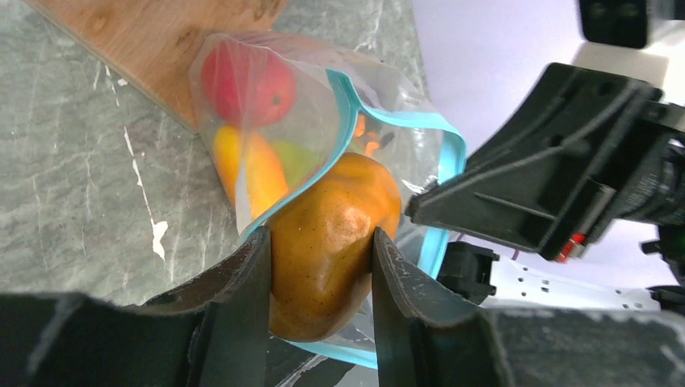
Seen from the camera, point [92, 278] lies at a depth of 257mm.
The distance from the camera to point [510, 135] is 192mm.
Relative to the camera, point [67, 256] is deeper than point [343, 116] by 116mm.
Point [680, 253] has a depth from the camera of 240mm.
